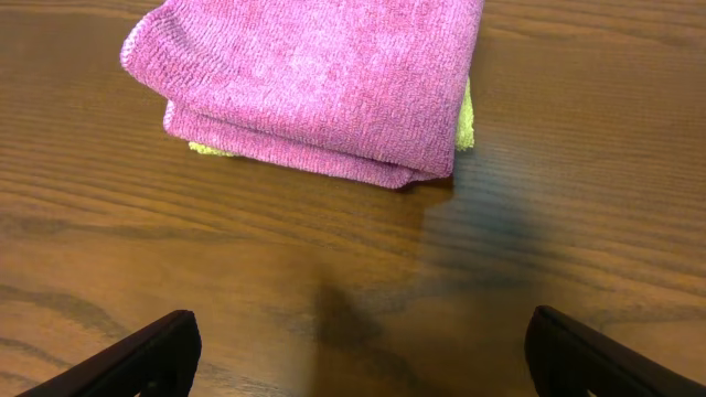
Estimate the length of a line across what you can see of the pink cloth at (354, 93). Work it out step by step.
Actual size ≈ 13.6 cm
Endpoints: (159, 93), (463, 93)
Size in the image = 463 − 159 = 304 px
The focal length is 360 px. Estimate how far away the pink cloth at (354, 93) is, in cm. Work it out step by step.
Distance = focal length × actual size ÷ size in the image = 360 × 13.6 ÷ 304 = 16.1 cm
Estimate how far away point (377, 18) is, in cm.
15.2
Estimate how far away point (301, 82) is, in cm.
15.0
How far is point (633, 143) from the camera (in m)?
0.204
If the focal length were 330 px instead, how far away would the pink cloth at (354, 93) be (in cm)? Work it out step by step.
Distance = focal length × actual size ÷ size in the image = 330 × 13.6 ÷ 304 = 14.8 cm
